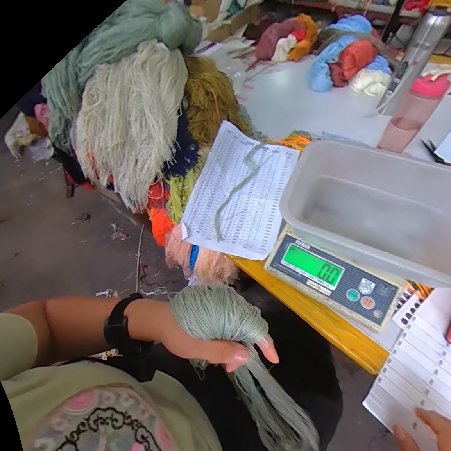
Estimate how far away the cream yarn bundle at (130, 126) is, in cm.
46.9
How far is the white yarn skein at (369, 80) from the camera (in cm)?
77.2
